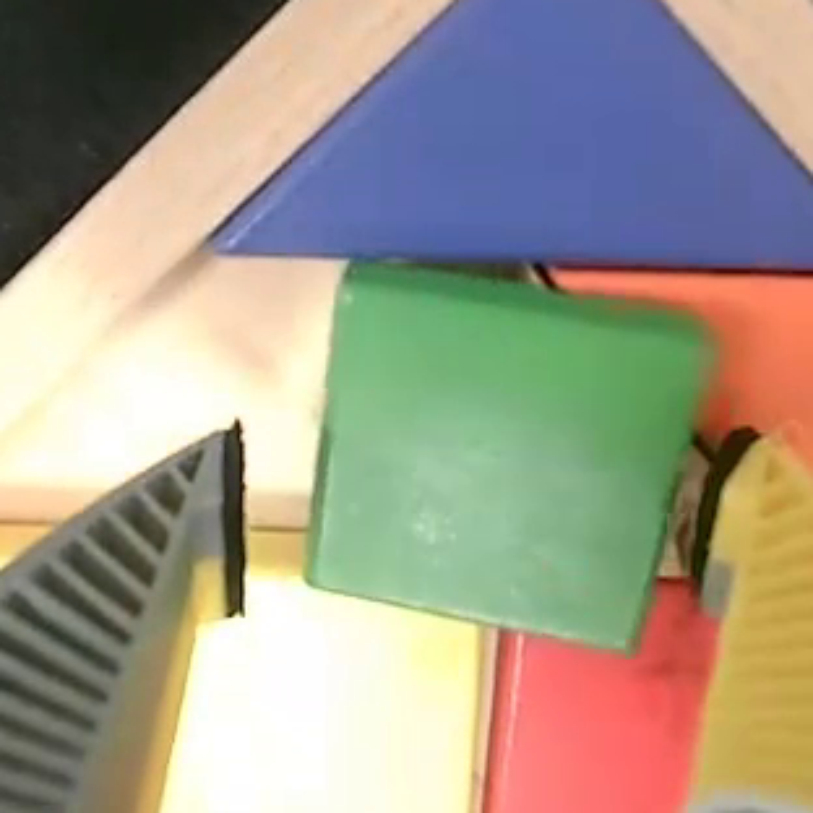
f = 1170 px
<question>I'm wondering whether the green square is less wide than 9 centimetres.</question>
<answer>Yes.</answer>
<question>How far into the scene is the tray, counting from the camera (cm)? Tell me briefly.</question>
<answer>Maybe 14.0 centimetres.</answer>
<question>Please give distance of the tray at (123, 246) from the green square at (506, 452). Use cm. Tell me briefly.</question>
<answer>Around 5.1 centimetres.</answer>
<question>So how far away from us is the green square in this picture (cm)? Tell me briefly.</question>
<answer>Approximately 13.5 centimetres.</answer>
